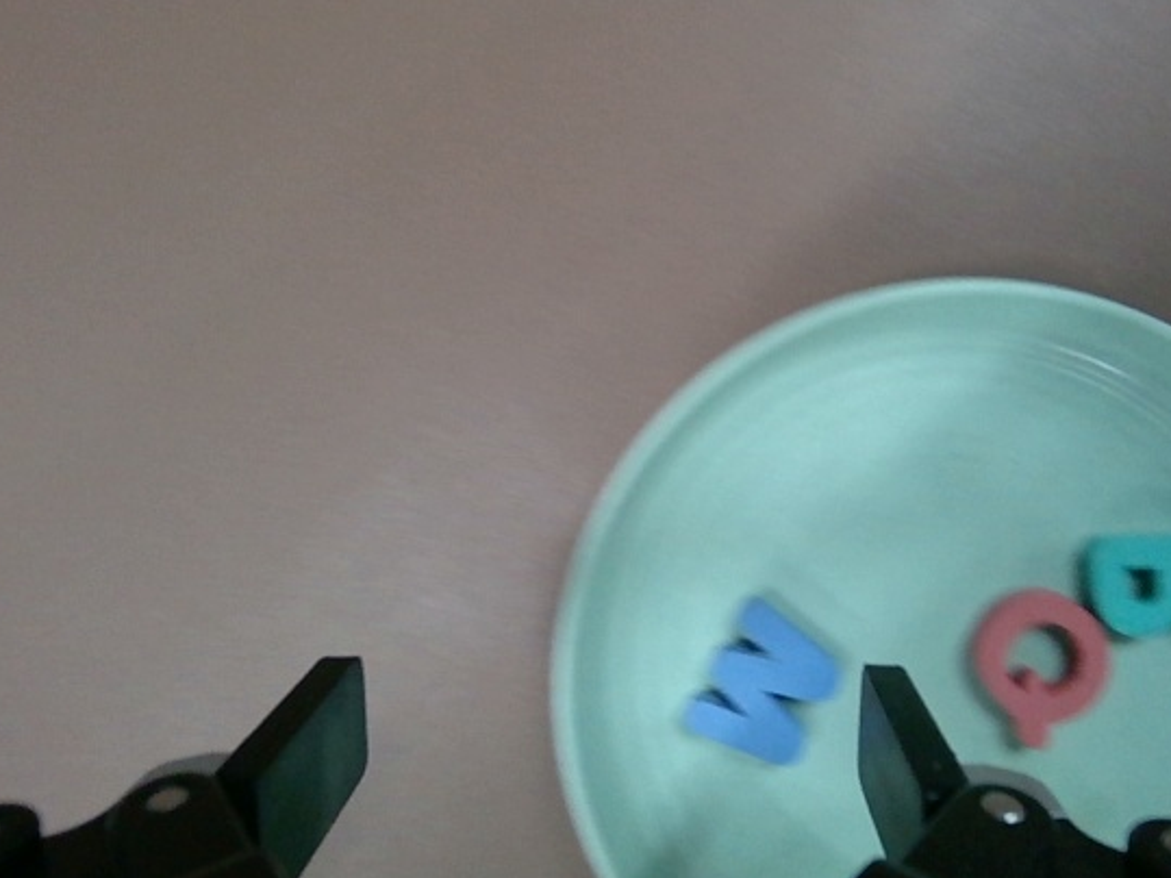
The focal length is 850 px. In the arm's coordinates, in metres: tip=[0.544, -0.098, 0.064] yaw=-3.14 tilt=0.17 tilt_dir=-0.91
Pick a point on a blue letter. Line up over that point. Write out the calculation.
Blue letter: at (774, 666)
Going straight down, the gripper lands at: (654, 629)
Offset right in the picture ≈ 0.032 m
Offset up in the picture ≈ -0.009 m
Picture right, in the arm's axes = (cos(yaw), sin(yaw)) = (cos(-3.14), sin(-3.14)) = (-1.000, -0.002)
Picture up, in the arm's axes = (-sin(yaw), cos(yaw)) = (0.002, -1.000)
Move = offset right * picture right + offset up * picture up = 0.032 * (-1.000, -0.002) + (-0.009) * (0.002, -1.000) = (-0.032, 0.009) m
Target = tip + move = (0.544, -0.098) + (-0.032, 0.009) = (0.512, -0.089) m
Distance to move = sqrt((-0.032)^2 + 0.009^2) = 0.033 m
Already lined up (within 0.02 m)? 0.033 >= 0.02, so no
